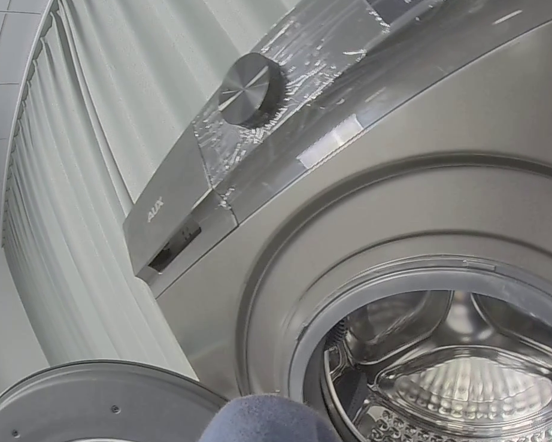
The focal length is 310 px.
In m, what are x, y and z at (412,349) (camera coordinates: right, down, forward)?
(0.248, 0.221, 0.495)

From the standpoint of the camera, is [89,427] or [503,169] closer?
[503,169]

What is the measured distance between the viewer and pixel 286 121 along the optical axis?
23.5 cm

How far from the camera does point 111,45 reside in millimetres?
1278

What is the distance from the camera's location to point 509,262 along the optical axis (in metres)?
0.170

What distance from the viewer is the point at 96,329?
5.841 ft

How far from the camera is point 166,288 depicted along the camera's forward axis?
1.251ft

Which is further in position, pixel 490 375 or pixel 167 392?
pixel 490 375

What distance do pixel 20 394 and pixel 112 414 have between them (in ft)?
0.364

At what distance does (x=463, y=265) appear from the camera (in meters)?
0.184

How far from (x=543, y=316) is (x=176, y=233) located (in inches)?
13.25

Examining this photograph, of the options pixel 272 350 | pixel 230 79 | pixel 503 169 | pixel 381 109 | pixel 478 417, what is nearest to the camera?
pixel 503 169

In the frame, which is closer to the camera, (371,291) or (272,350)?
(371,291)

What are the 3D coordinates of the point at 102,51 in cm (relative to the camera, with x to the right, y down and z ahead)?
(-79.3, -83.1, 132.9)

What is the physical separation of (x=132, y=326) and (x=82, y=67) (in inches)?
53.76

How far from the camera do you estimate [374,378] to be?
0.543 meters

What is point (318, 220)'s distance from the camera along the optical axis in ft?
0.817

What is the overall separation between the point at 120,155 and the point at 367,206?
1329 mm

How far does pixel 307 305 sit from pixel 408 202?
0.126 m

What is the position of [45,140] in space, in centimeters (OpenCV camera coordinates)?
(-152.0, -62.3, 186.7)

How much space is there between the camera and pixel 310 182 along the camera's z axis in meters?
0.239

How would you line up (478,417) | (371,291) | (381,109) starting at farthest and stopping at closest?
(478,417)
(371,291)
(381,109)

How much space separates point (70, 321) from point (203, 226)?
8.004ft
